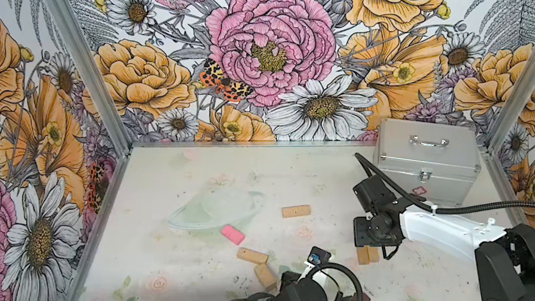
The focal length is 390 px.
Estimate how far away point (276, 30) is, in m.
0.98
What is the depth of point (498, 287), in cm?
50.3
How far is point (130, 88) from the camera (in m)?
1.11
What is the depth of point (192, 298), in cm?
91.6
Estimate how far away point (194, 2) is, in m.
0.93
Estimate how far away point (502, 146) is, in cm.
124.2
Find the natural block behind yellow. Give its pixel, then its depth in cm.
(293, 211), 105.9 cm
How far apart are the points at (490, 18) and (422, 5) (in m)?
0.18
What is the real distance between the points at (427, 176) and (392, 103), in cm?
27.4
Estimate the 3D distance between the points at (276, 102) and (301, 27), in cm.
24.3
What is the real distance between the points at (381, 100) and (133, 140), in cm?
80.5
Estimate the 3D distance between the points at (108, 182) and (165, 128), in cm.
24.0
